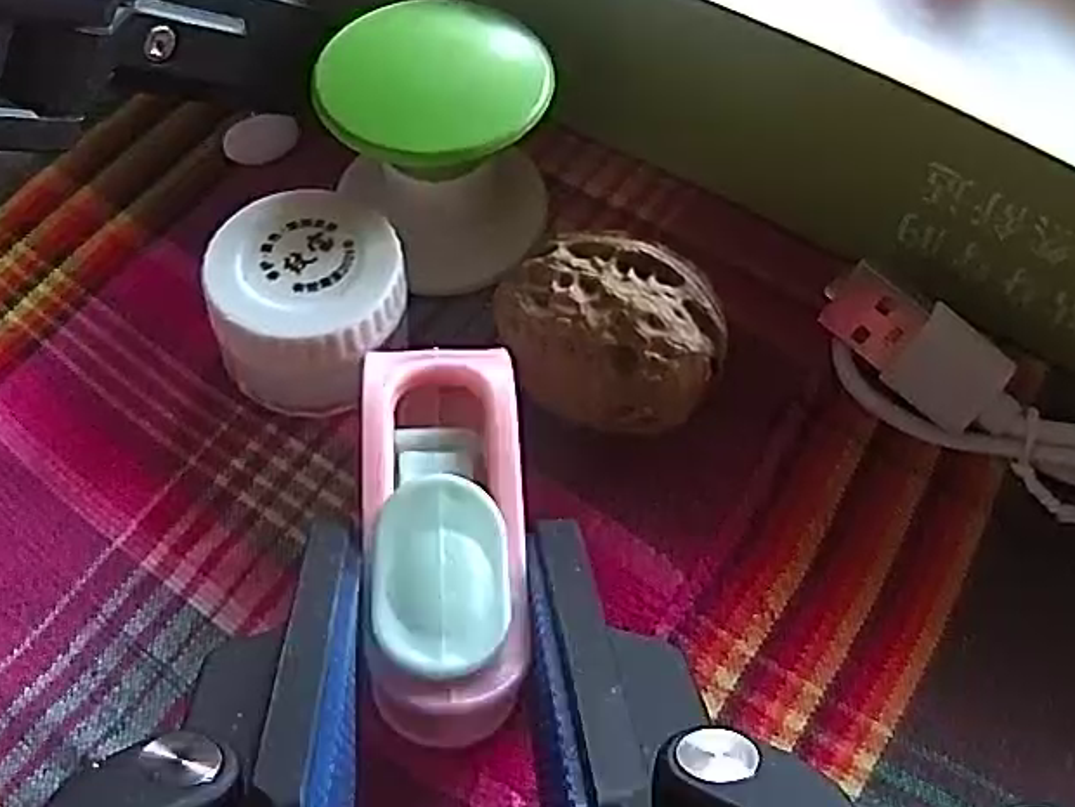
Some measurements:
- Is the white bottle cap at (309, 283) too wide for a 60 mm grip? True or false?
- false
- Camera directions only: what left/right, up/down and forward/back move takes the white bottle cap at (309, 283) to the green-topped knob at (423, 87)? Measure in millimetres.
- right by 15 mm / up by 26 mm / forward by 2 mm
- Would the pink-and-mint clip at (443, 464) turn out narrow enough for fingers spreading to 39 mm? True or false?
- true
- Tell me the move, in the camera's own directions (left/right, up/down, forward/back), that brings the pink-and-mint clip at (443, 464) to where the green-topped knob at (423, 87) is. Measure in millimetres.
- left by 2 mm / up by 47 mm / forward by 20 mm
